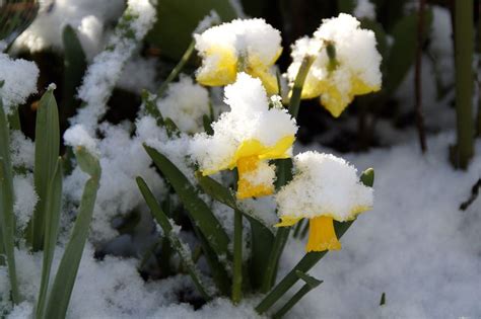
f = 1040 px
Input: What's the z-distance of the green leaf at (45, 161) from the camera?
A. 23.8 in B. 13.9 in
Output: A
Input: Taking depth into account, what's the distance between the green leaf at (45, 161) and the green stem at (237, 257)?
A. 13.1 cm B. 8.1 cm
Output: A
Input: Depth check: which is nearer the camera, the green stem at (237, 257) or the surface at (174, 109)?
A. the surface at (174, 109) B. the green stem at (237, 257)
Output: B
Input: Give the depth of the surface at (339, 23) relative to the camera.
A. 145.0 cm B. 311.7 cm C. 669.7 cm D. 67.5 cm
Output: D
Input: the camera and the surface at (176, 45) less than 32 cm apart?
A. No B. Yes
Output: A
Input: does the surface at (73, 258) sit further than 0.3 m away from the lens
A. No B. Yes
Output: B
